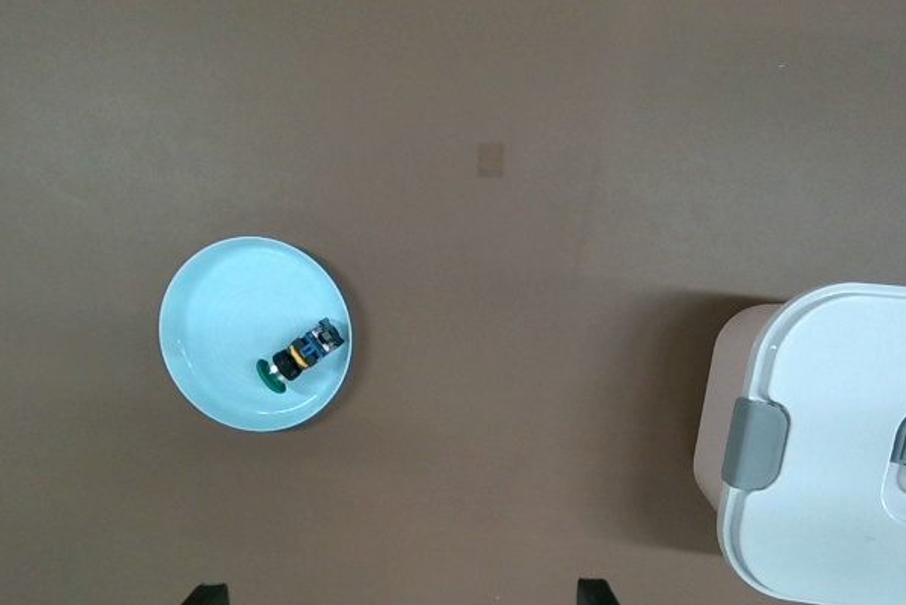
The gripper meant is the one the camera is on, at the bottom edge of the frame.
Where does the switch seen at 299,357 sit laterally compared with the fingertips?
4.8 inches to the left

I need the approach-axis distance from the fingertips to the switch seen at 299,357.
approx. 14.7 inches

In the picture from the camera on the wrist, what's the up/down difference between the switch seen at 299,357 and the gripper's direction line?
1.6 inches up

